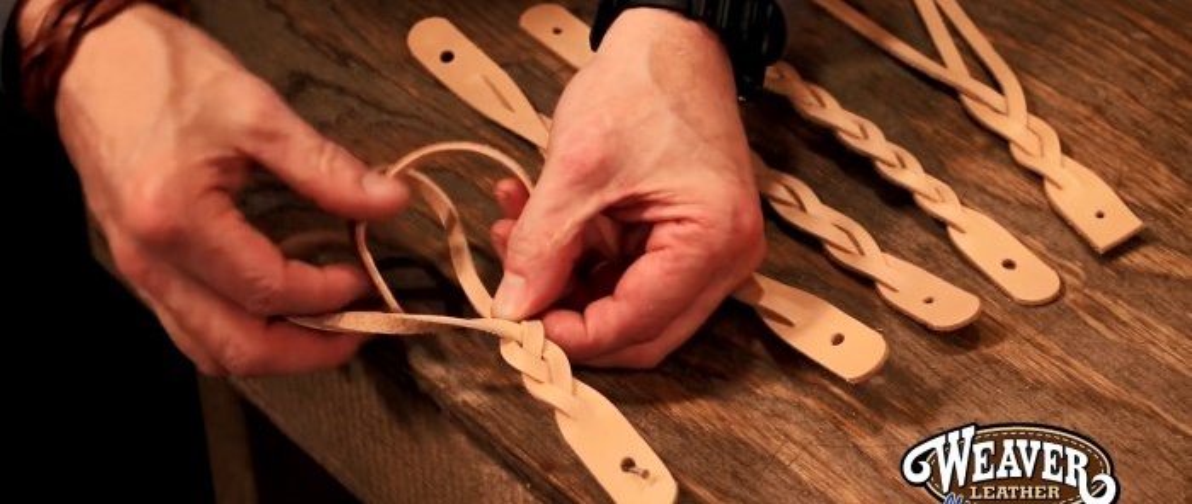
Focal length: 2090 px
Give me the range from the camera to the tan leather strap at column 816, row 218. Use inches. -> 32.0 inches
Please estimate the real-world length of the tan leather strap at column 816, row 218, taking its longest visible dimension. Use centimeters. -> 20.5 centimeters
